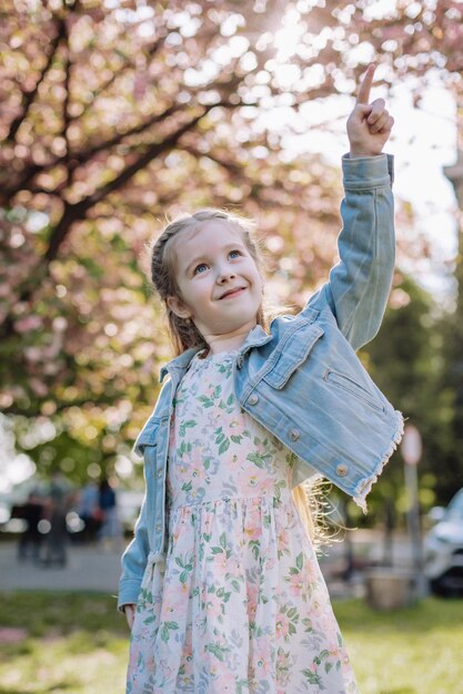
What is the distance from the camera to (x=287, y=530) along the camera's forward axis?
249cm

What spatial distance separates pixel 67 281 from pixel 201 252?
5329mm

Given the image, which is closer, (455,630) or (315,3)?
(315,3)

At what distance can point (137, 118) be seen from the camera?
7523mm

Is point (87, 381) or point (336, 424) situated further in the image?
point (87, 381)

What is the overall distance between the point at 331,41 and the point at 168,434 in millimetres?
3140

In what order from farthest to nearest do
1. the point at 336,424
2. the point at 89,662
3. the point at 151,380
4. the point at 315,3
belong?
1. the point at 151,380
2. the point at 89,662
3. the point at 315,3
4. the point at 336,424

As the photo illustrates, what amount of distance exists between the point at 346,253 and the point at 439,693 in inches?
144

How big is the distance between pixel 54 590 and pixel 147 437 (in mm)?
9756

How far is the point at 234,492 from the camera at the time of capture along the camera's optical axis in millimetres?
2488

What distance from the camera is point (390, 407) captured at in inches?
96.0

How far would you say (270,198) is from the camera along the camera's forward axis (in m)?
7.37

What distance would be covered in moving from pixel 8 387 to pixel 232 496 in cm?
513

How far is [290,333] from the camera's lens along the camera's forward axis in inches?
97.7

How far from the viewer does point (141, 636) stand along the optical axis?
8.48 feet

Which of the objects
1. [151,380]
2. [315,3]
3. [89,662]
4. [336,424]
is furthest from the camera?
[151,380]

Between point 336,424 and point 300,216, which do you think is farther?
point 300,216

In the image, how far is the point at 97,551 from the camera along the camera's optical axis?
20828mm

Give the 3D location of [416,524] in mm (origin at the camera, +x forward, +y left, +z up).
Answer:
(12328, -2345, -2254)

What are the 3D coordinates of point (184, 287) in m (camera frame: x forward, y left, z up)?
(2.68, 0.13, 0.16)

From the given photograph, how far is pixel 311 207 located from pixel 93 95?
183 centimetres

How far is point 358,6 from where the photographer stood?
478 cm

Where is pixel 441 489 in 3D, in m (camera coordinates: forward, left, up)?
(32.06, -6.90, -4.69)
